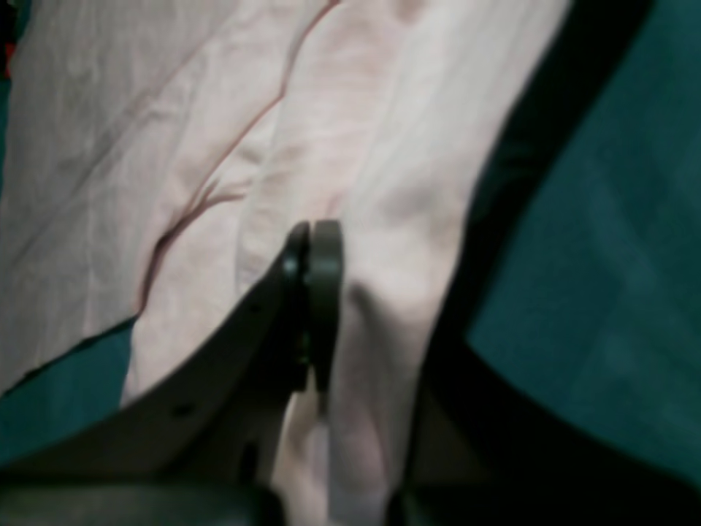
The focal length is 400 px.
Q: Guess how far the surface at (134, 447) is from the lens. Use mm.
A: That's 48 mm.
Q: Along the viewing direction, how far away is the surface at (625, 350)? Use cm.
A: It's about 8.6 cm away.
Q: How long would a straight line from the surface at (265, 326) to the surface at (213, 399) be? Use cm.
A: Estimated: 2.1 cm.
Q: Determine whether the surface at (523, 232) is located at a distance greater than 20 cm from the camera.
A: no
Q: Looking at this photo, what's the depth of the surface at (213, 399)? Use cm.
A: Looks like 5.8 cm.
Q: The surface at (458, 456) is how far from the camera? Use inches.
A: About 2.1 in.
